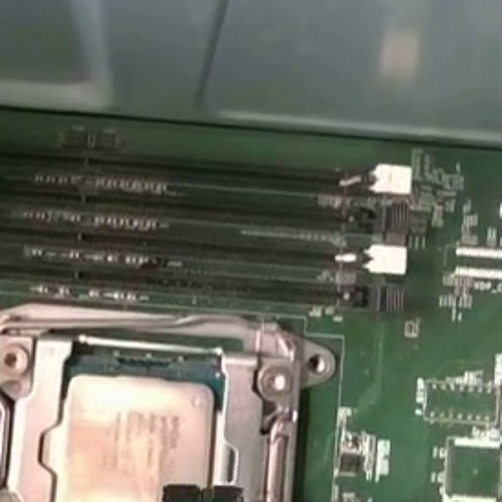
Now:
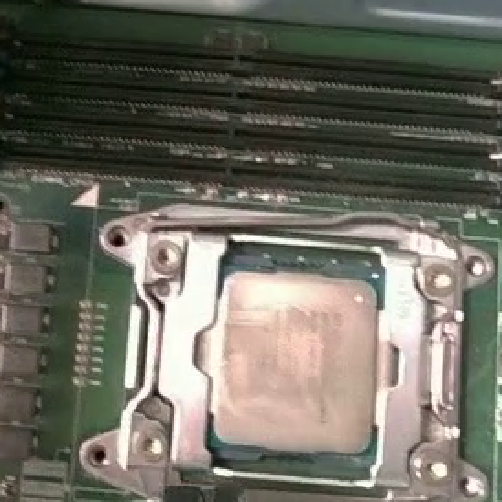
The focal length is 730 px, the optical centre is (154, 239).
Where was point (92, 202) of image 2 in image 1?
out of view
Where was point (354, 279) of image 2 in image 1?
[194, 381]
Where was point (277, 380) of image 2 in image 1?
[117, 478]
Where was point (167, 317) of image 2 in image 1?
[16, 416]
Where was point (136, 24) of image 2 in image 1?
out of view
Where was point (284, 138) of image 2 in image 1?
[134, 239]
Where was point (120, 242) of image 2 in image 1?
out of view
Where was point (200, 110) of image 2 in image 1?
[53, 211]
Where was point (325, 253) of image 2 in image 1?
[169, 353]
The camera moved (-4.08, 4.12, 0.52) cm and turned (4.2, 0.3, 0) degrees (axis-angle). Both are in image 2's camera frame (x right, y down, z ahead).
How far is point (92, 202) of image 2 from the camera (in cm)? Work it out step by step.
Match in image 1: out of view, so can't triangulate
Depth by eye: about 19.1 cm
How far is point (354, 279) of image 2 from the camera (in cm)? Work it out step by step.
Match in image 1: (194, 381)
Lens distortion: small
Corrected for the turn = (194, 381) rotated by (-4.2, -0.3, 0) degrees = (191, 437)
Shift in x = 191 - 354 = -163 px
Pixels from centre = 191 - 154 = 37 px
Depth = (focal length * move right - pixels from centre * move ahead) / shift = (730 * (-4.08) - 37 * 0.52) / (-163) = (-2978.4 - 19.24) / (-163) = -2997.64 / (-163) = 18.4 cm
